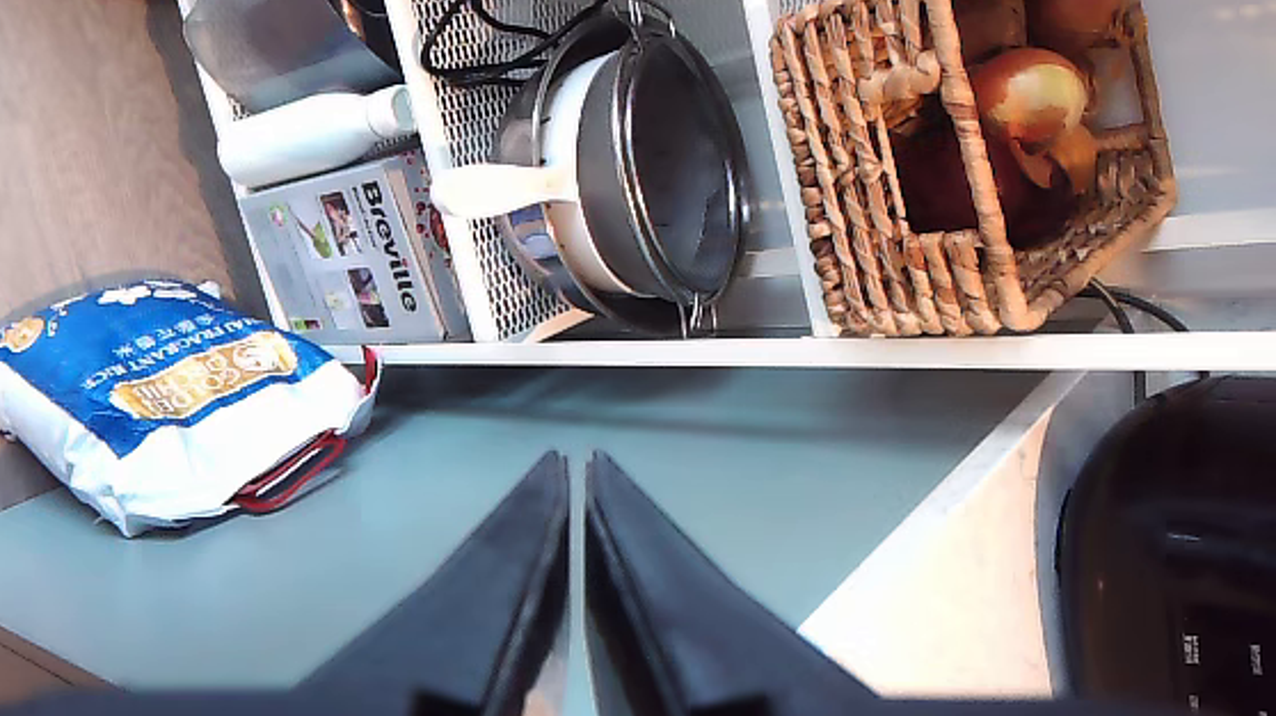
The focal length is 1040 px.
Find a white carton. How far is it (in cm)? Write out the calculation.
Position in the image: (353, 257)
Edge pixels: (327, 174), (375, 344)
Size in the image = √((375 − 327)² + (344 − 174)²) = 177 px
True size ≈ 17.2 cm
Depth = focal length × true size ÷ size in the image = 1040 × 17.2 ÷ 177 = 101.1 cm
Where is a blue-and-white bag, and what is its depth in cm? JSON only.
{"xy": [156, 396], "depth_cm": 93.6}
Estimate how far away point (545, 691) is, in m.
0.107
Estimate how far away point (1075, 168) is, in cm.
69.4
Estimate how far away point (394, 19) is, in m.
0.839
